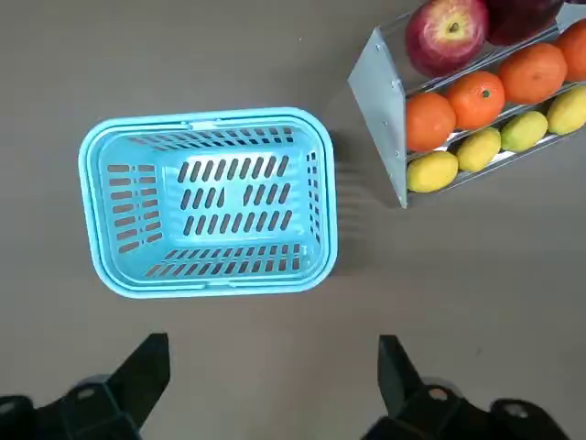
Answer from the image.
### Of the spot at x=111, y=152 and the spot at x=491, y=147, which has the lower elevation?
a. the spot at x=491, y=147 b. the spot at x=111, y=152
a

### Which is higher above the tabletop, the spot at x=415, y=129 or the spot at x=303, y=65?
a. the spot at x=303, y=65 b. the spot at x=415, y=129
b

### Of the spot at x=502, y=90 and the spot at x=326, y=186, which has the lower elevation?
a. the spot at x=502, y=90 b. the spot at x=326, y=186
a

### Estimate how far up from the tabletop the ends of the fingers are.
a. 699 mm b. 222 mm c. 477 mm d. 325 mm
c

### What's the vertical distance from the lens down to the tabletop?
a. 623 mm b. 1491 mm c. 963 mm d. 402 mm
a

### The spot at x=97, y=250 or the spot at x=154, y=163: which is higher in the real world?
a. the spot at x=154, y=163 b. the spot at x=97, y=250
b

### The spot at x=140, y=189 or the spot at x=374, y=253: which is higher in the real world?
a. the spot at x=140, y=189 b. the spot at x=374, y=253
a

